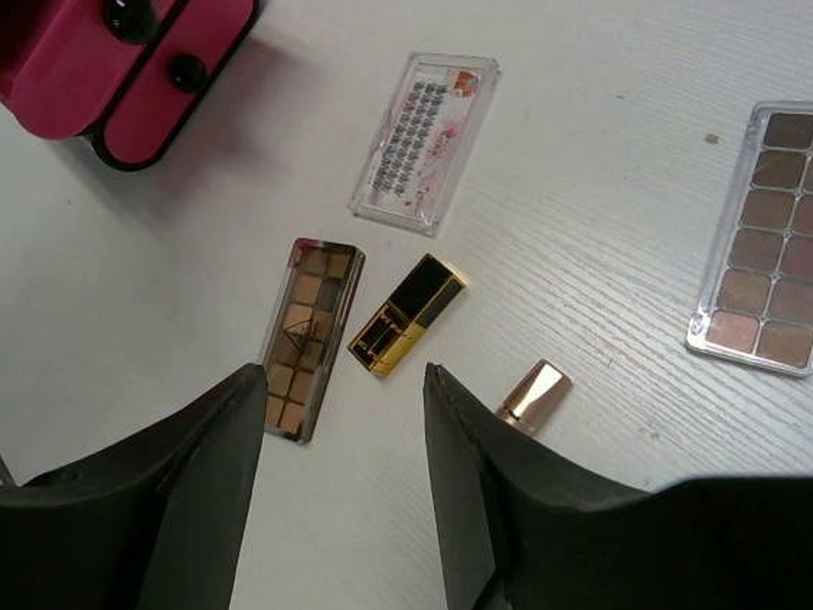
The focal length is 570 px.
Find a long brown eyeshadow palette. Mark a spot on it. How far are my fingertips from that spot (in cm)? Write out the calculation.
Where the fingertips would meet: at (344, 378), depth ≈ 14.9 cm
Long brown eyeshadow palette: at (325, 270), depth ≈ 37.8 cm
Forward = object depth − fingertip depth = 37.8 − 14.9 = 22.9 cm
Right of the fingertips ≈ -2.2 cm
Down from the fingertips ≈ -4.7 cm
Distance = √(forward² + right² + down²) = √(22.9² + (-2.2)² + (-4.7)²) = 23.5 cm
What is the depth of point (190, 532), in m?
0.088
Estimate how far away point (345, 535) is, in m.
0.331
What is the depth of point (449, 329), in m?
0.333
